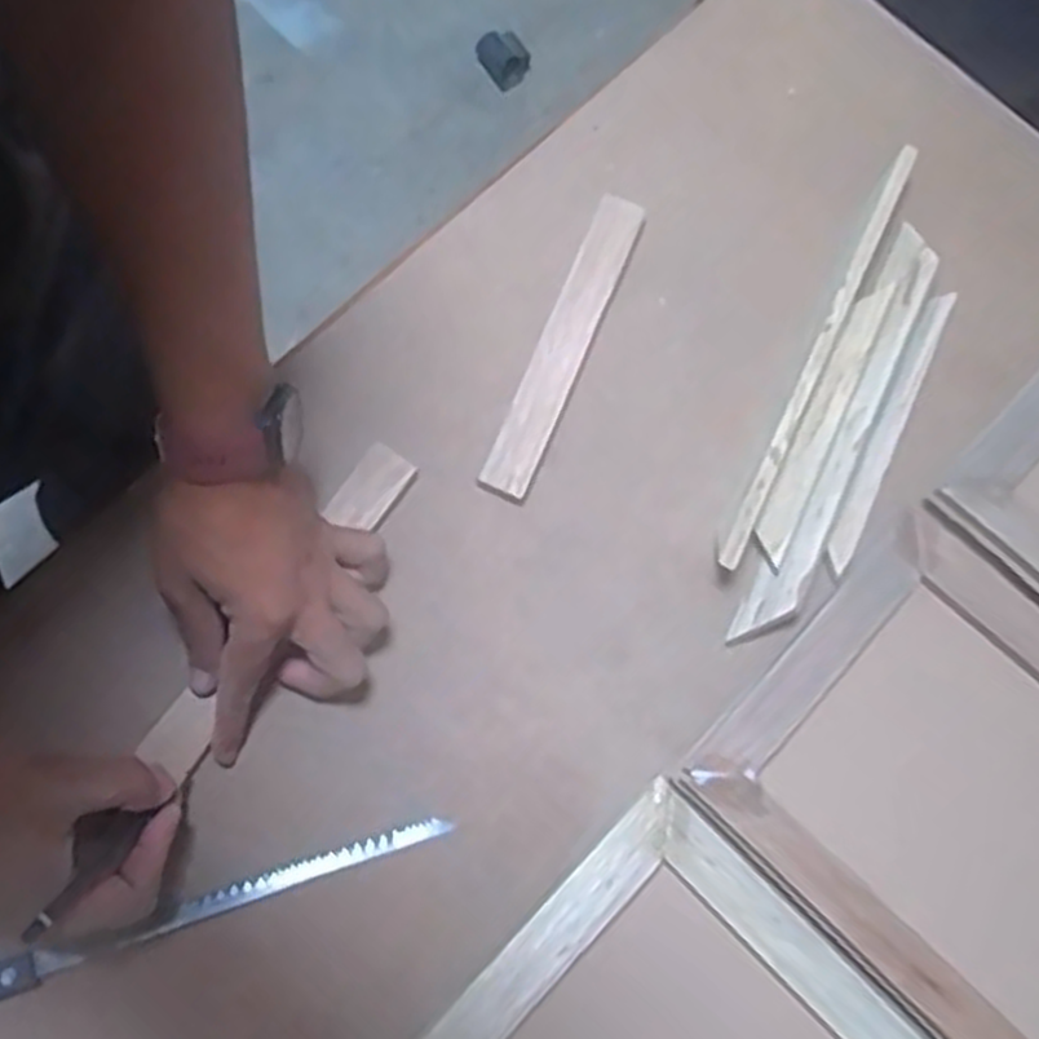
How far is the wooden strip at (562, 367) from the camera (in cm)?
59.1
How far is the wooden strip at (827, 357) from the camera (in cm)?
57.8
